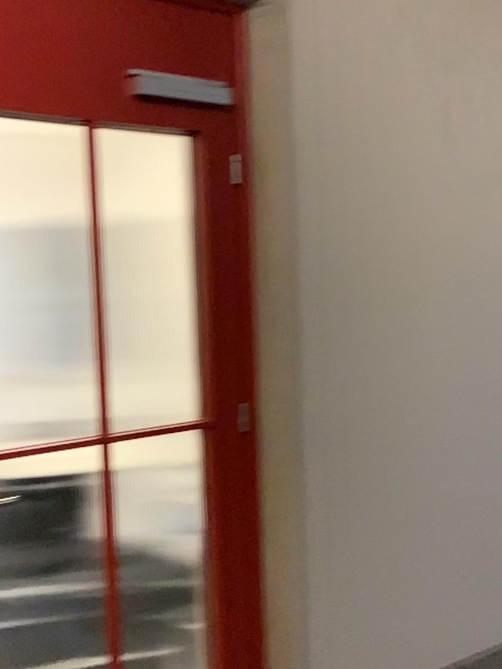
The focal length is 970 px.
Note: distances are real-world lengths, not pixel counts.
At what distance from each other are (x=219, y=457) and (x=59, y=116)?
44.4 inches

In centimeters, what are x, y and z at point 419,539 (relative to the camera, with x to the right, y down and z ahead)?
(62, 76, 357)

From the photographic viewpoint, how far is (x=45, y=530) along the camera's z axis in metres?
3.93

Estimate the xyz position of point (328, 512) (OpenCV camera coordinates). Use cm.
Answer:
(26, 60, 322)

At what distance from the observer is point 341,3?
3.24 metres

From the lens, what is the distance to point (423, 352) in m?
3.57

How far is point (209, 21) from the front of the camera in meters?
2.98

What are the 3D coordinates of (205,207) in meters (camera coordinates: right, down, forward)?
(-0.14, -0.39, 2.97)

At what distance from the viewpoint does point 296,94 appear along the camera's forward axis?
310 centimetres

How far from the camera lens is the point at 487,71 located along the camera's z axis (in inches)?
150

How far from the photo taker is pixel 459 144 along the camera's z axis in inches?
146

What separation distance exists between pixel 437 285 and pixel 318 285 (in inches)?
25.3

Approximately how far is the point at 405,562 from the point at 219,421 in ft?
3.33

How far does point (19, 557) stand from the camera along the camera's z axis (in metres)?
3.90

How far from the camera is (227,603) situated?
3.03 m
